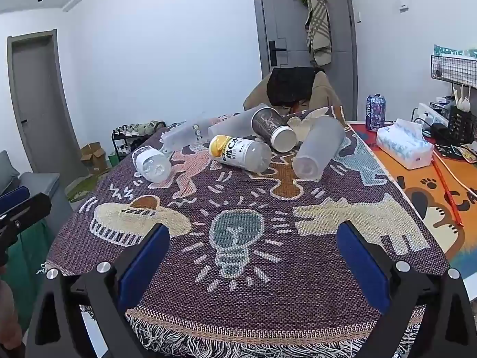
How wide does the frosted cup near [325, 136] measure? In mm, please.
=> Approximately 66 mm
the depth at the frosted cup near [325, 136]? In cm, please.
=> Approximately 41.6 cm
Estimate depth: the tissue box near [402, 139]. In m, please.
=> Approximately 0.401 m
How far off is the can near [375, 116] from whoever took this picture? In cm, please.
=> Approximately 56.4 cm
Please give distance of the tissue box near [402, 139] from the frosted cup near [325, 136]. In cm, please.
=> Approximately 19.9 cm
